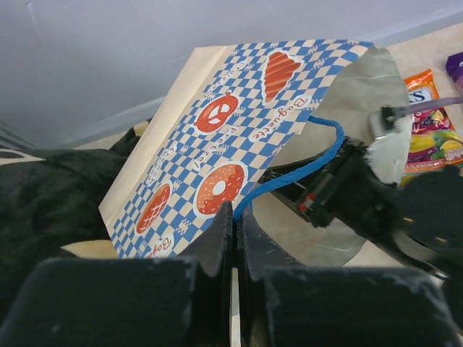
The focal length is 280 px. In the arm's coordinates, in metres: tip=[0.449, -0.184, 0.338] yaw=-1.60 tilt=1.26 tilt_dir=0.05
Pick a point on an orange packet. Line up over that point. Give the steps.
Orange packet: pixel (436, 146)
Spot straight below the gripper: (284, 258)
Gap right in the image ≈ 0.229 m
Gap up in the image ≈ 0.152 m
Image right, in the arm's axes = (cos(yaw), sin(yaw)) = (cos(-1.60), sin(-1.60)) = (-0.029, -1.000)
Image up, in the arm's axes = (-sin(yaw), cos(yaw)) = (1.000, -0.029)
Move = gap right · image right + gap up · image up = 0.229 · (-0.029, -1.000) + 0.152 · (1.000, -0.029) = (0.145, -0.233) m
New position = tip + move = (0.449, -0.184) + (0.145, -0.233) = (0.594, -0.417) m
Distance to move = √(0.145² + (-0.233)²) = 0.274 m
Lined up before the move (within 0.02 m)? 0.274 ≥ 0.02, so no
